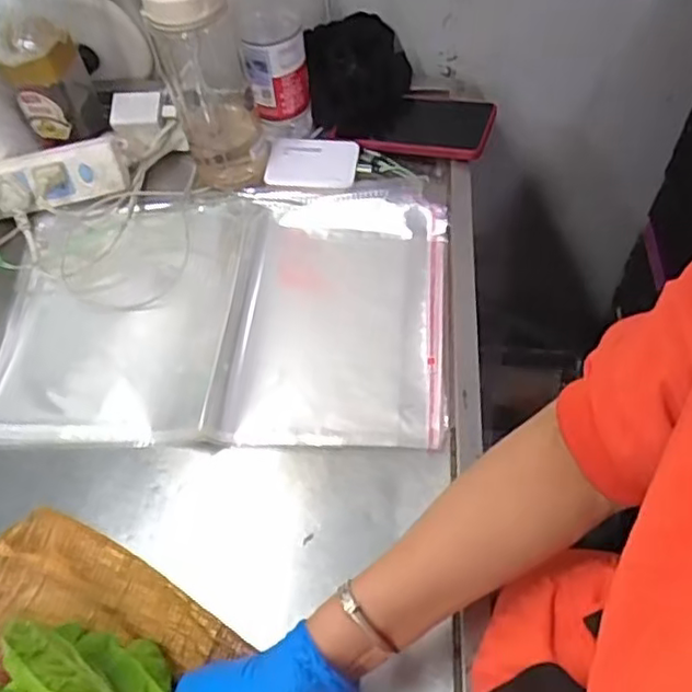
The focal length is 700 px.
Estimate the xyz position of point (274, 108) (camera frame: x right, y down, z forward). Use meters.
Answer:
(-0.075, -0.249, 0.721)

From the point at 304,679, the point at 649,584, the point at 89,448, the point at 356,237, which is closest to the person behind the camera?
the point at 649,584

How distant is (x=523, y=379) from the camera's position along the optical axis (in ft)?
3.44

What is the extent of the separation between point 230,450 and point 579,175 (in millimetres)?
599

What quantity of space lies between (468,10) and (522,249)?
0.38 m

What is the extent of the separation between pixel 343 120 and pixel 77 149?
289 millimetres

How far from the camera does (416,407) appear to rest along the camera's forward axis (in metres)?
0.56

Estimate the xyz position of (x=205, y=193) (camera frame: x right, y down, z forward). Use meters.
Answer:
(-0.149, -0.162, 0.730)

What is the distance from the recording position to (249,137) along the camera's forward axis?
737 millimetres

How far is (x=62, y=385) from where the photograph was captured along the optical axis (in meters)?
0.60

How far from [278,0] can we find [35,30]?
238mm

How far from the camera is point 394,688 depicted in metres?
0.47

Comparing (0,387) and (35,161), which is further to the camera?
(35,161)

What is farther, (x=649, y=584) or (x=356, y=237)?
(x=356, y=237)

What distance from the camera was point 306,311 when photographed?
62.6 cm

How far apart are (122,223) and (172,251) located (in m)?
0.06

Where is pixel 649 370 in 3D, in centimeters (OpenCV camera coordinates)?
(12.8, 1.0, 29.6)

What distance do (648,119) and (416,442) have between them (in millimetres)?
522

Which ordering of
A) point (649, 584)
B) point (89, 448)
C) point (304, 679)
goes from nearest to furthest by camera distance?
point (649, 584), point (304, 679), point (89, 448)

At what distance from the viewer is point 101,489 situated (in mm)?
557

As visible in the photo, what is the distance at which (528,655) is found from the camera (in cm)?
37.7

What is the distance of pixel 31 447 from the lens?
57.8 centimetres

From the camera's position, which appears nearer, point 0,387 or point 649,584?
point 649,584
